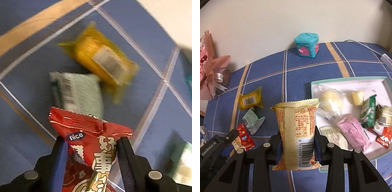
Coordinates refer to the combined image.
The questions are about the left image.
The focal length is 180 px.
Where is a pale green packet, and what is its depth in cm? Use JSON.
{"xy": [78, 91], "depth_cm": 21.0}
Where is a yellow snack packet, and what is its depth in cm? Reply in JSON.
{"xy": [101, 63], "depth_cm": 22.4}
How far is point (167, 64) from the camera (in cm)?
36.7
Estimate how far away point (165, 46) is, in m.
0.390
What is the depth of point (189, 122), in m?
0.348
